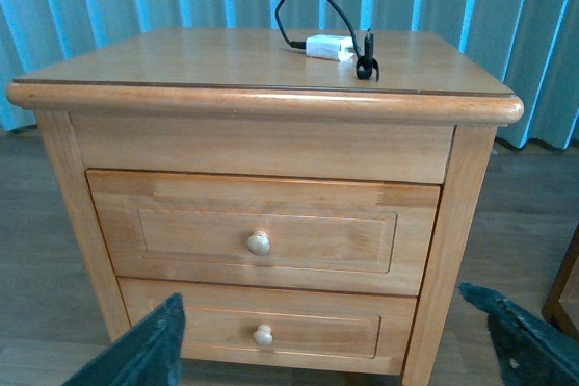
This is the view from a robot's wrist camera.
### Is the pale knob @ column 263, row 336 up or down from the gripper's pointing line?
Down.

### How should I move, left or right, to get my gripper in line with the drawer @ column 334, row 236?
Right.

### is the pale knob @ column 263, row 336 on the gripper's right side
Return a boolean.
False

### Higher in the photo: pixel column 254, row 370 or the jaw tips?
The jaw tips.

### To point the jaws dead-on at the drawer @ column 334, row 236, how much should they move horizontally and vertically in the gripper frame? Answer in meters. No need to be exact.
0.03 m right and 0.18 m down.

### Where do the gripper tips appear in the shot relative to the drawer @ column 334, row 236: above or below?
Below.

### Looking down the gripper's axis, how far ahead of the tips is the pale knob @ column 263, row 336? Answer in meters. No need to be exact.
0.30 m.

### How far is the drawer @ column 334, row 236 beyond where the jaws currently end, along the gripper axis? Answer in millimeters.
301 mm.

